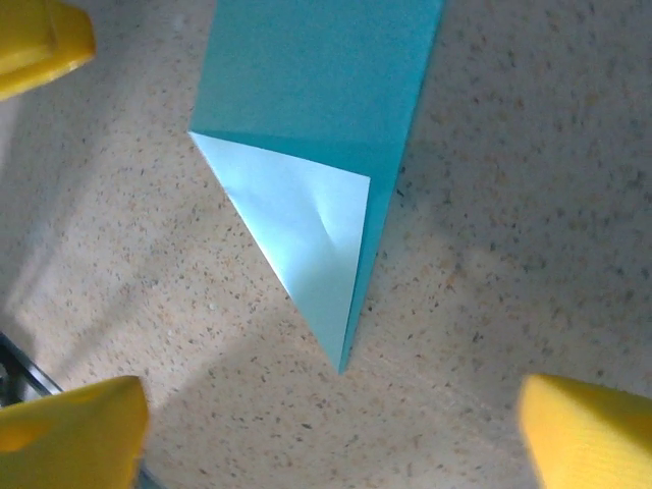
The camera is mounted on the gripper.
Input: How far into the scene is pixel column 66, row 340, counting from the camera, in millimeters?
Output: 309 mm
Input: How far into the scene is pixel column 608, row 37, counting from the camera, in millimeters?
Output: 140 mm
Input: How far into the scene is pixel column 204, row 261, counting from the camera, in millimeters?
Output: 236 mm
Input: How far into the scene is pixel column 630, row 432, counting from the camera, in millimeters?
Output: 65 mm
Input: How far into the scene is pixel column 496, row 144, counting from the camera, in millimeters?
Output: 159 mm
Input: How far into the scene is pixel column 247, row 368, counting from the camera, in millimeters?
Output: 222 mm
